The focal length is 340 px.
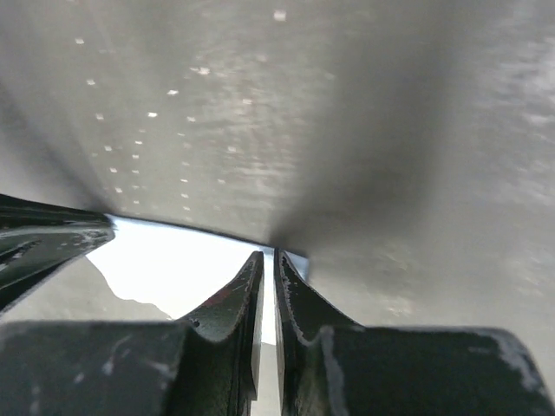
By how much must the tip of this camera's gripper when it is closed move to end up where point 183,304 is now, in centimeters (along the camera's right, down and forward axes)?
(-5.4, 3.8, 6.0)

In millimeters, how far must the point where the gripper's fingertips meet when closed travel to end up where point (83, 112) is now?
105

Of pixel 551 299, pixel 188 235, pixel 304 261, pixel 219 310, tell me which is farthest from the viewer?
pixel 188 235

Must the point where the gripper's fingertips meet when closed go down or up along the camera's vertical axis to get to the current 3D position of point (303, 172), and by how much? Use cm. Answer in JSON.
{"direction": "up", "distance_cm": 3.4}

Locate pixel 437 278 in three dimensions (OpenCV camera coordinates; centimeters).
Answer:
(5.9, 2.5, 12.5)

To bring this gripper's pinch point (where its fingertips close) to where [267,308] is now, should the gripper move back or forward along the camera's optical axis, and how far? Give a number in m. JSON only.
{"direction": "forward", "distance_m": 0.027}

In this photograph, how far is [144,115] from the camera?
5.43 inches

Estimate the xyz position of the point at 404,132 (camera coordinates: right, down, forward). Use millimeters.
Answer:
(38, -23, 101)

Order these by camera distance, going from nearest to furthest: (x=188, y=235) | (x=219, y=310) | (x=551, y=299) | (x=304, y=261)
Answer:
1. (x=219, y=310)
2. (x=551, y=299)
3. (x=304, y=261)
4. (x=188, y=235)

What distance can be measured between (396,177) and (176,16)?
3.48 inches

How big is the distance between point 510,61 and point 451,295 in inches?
3.25

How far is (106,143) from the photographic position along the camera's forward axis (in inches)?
6.18

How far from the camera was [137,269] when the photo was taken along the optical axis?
20.8 cm

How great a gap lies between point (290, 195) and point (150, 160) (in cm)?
6.7

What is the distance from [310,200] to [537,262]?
2.99 inches

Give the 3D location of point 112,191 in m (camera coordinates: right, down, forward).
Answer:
(-0.086, -0.010, 0.176)

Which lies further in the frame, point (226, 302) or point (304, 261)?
point (304, 261)

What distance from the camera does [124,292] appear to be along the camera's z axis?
232 millimetres

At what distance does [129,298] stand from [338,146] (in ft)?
0.635

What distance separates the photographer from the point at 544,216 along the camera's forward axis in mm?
98

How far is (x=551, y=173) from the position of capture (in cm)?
9.1

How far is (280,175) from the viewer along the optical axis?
0.127 m

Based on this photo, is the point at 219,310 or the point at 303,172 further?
the point at 303,172

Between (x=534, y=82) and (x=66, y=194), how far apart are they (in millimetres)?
218

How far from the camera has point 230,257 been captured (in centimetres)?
16.4

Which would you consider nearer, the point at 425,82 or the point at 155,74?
the point at 425,82

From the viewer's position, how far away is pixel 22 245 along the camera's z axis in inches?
6.04
